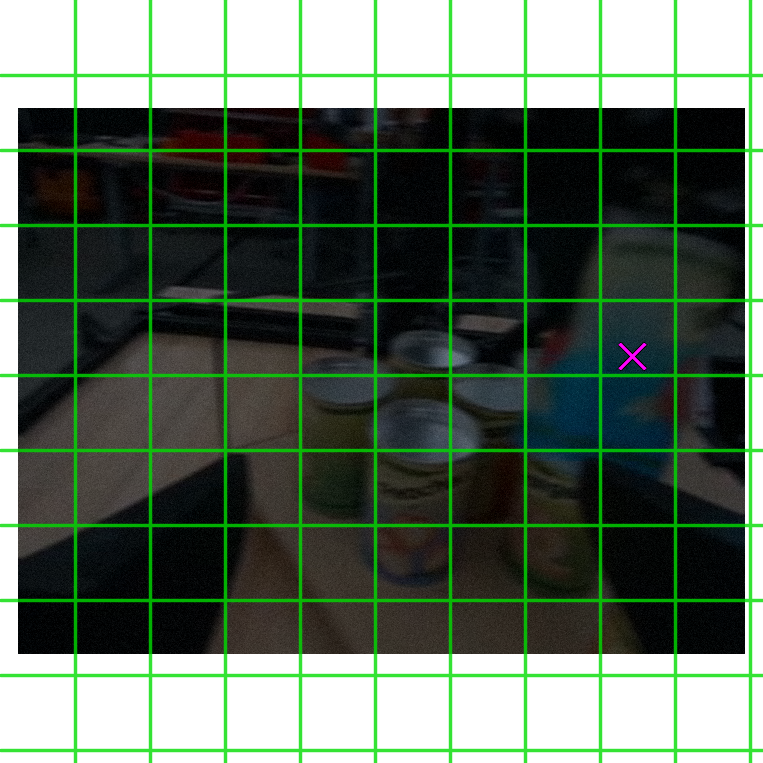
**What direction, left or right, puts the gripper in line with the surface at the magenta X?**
right

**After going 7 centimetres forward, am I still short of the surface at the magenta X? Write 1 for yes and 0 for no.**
1

